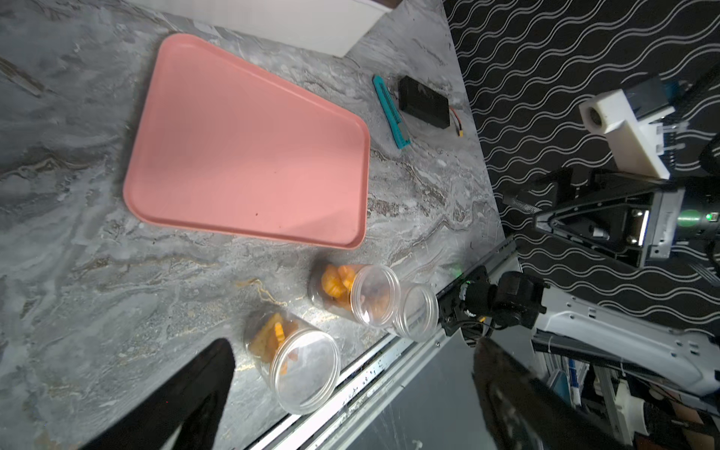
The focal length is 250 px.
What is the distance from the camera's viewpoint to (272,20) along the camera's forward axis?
329 millimetres

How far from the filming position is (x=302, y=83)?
39.8 cm

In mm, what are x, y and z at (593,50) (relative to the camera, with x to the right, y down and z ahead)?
(515, -327, 541)

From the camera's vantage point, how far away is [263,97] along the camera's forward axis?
0.353m

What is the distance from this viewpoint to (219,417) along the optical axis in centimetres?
8.8

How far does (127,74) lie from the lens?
0.892 ft

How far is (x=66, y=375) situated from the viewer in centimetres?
21.8

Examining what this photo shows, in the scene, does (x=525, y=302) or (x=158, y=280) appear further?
(x=525, y=302)

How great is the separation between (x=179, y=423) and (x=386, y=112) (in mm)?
499

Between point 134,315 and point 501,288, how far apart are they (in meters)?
0.547

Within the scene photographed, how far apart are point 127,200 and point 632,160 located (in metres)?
0.496

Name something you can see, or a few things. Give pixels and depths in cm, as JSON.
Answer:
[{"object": "black battery pack", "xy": [423, 103], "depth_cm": 53.3}, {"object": "teal utility knife", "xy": [389, 113], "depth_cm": 49.1}]

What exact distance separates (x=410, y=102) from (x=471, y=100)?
354 millimetres

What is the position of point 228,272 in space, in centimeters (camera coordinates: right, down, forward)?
(-15.1, 6.6, 30.1)

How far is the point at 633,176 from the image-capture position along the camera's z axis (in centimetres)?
23.3

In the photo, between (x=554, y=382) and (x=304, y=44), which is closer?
(x=304, y=44)

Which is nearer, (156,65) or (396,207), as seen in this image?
(156,65)

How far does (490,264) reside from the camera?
0.632 m
